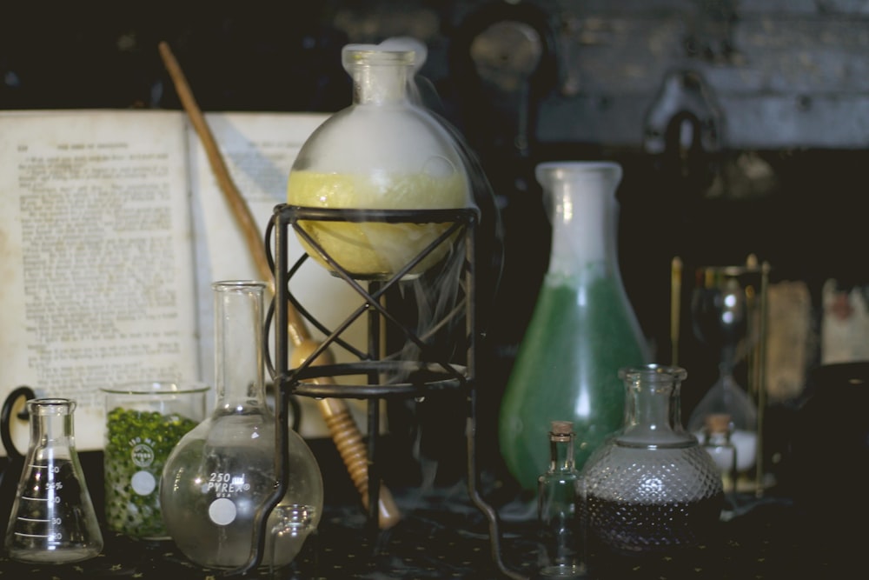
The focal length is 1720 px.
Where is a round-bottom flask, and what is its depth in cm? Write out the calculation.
Location: (238, 454)
Endpoints: (235, 566), (241, 282)
Size in pixels = √((241 - 235)² + (566 - 282)²) = 284 px
True size ≈ 14.7 cm
Distance = focal length · true size / size in pixels = 1720 · 14.7 / 284 = 89.0 cm
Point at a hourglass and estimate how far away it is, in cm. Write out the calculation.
Location: (734, 346)
Endpoints: (726, 266), (734, 496)
Size in pixels = √((734 - 726)² + (496 - 266)²) = 230 px
True size ≈ 13.8 cm
Distance = focal length · true size / size in pixels = 1720 · 13.8 / 230 = 103.2 cm
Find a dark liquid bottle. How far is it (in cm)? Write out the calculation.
Location: (650, 478)
Endpoints: (643, 556), (660, 367)
Size in pixels = √((660 - 643)² + (556 - 367)²) = 190 px
True size ≈ 9.9 cm
Distance = focal length · true size / size in pixels = 1720 · 9.9 / 190 = 89.6 cm
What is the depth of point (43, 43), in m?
1.020
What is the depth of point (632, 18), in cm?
108.4
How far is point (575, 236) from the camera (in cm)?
98.7
